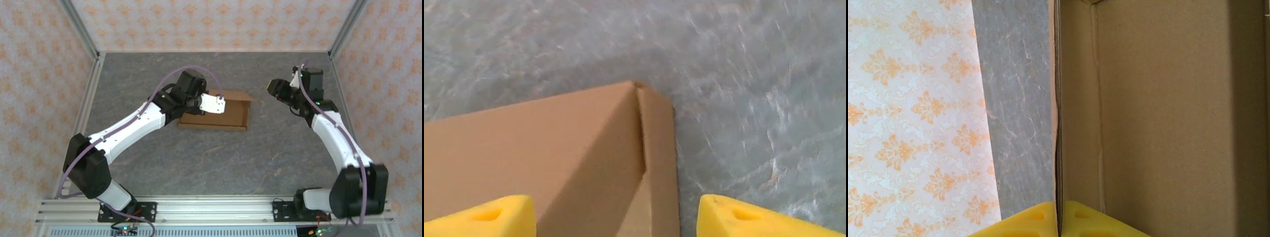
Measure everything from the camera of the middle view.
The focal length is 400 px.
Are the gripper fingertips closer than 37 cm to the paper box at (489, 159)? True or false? true
